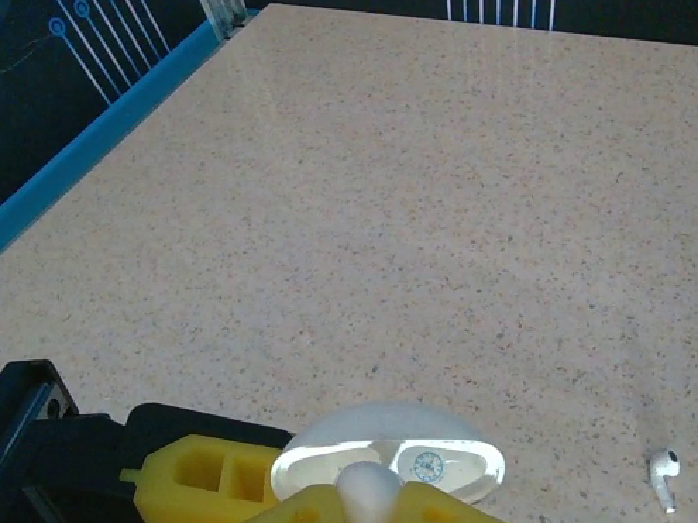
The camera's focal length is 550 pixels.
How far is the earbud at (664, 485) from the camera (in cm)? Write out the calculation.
True size ≈ 3.1 cm
Edges: (664, 450), (664, 511)
Size in the image = 511 - 450 = 61 px
Depth = focal length * true size / size in the image = 550 * 3.1 / 61 = 28.0 cm
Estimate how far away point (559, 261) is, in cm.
38.7
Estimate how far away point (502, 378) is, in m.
0.35
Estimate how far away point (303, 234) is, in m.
0.45
